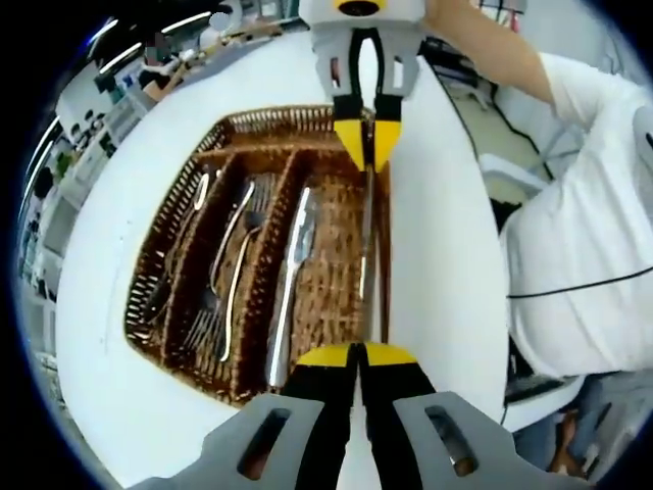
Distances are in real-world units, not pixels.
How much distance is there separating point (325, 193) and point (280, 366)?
0.187 m

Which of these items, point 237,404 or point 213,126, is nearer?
point 237,404

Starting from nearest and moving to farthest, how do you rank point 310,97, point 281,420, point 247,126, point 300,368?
point 281,420 → point 300,368 → point 247,126 → point 310,97

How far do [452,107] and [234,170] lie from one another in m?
0.445

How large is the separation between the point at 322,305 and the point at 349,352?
0.098 m

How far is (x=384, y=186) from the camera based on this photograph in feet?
0.801

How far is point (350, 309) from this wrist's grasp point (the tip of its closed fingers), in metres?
0.064

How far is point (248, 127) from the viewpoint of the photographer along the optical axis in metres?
0.283

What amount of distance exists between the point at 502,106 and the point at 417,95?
2.585 metres

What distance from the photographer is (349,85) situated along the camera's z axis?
0.124 metres

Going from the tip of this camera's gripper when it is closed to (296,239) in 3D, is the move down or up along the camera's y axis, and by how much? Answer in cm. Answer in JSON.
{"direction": "up", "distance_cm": 6.3}

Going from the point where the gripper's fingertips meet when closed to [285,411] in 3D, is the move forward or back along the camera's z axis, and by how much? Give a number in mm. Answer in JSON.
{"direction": "back", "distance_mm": 69}

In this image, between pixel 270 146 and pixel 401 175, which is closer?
pixel 270 146

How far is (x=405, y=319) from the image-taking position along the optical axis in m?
0.188

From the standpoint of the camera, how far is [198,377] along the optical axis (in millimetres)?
138

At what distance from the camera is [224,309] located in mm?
183

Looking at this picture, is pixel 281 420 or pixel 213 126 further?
pixel 213 126

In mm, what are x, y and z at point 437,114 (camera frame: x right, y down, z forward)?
(175, -266, 332)

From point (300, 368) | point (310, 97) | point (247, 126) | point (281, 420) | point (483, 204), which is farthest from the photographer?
point (310, 97)

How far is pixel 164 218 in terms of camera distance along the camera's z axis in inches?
7.82

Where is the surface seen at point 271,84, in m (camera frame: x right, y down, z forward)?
(-0.189, -0.421, 0.398)

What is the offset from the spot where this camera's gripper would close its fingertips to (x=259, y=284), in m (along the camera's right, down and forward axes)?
(-0.070, -0.023, 0.043)

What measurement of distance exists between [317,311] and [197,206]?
0.670 ft

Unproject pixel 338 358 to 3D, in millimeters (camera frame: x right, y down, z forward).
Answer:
(-4, 47, 87)

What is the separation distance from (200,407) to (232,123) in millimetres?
399

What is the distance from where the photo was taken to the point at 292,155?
0.693ft

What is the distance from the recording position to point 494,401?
14.7cm
